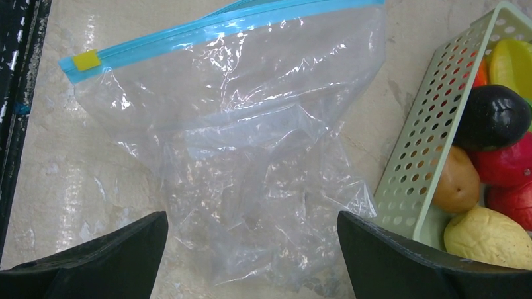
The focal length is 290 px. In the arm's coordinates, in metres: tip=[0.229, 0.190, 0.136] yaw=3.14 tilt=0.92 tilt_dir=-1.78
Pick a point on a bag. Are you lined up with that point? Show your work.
Bag: at (221, 95)
Where the gripper would land, going straight down: (215, 204)
Error right in the picture ≈ -0.009 m (measured parallel to the ground, though from here the point appears right of the landing spot)
Error up in the picture ≈ 0.077 m
Picture right, in the arm's axes = (cos(yaw), sin(yaw)) = (cos(3.14), sin(3.14)) = (-1.000, 0.002)
Picture up, in the arm's axes = (-sin(yaw), cos(yaw)) = (-0.002, -1.000)
Move = error right × picture right + error up × picture up = -0.009 × (-1.000, 0.002) + 0.077 × (-0.002, -1.000) = (0.009, -0.077) m
Target = tip + move = (0.229, 0.190) + (0.009, -0.077) = (0.238, 0.113) m
Distance to move = √(0.009² + (-0.077)²) = 0.078 m
Lined up (within 0.02 m)? 0.078 ≥ 0.02, so no
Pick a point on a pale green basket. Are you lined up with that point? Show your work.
Pale green basket: at (409, 217)
Where the gripper would land, going straight down: (215, 204)
Error right in the picture ≈ 0.156 m
Error up in the picture ≈ -0.012 m
Picture right, in the arm's axes = (cos(yaw), sin(yaw)) = (cos(3.14), sin(3.14)) = (-1.000, 0.002)
Picture up, in the arm's axes = (-sin(yaw), cos(yaw)) = (-0.002, -1.000)
Move = error right × picture right + error up × picture up = 0.156 × (-1.000, 0.002) + (-0.012) × (-0.002, -1.000) = (-0.156, 0.012) m
Target = tip + move = (0.229, 0.190) + (-0.156, 0.012) = (0.073, 0.202) m
Distance to move = √((-0.156)² + 0.012²) = 0.156 m
Lined up (within 0.02 m)? 0.156 ≥ 0.02, so no
